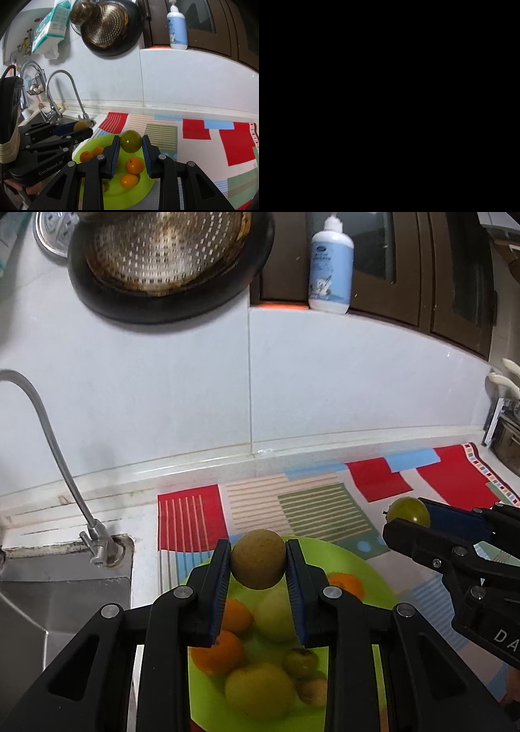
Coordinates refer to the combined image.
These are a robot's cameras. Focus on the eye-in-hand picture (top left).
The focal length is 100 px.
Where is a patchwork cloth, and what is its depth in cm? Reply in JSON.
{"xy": [199, 134], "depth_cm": 26.4}
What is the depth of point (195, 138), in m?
0.255
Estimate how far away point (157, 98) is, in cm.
34.2
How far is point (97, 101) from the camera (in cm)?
43.7
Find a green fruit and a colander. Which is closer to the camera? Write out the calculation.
Green fruit: at (131, 141), depth ~ 10.8 cm
Colander: at (109, 27), depth ~ 20.4 cm
Comparison: 10.8 < 20.4
Closer to the camera: green fruit
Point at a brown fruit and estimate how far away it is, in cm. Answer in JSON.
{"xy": [81, 125], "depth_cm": 15.5}
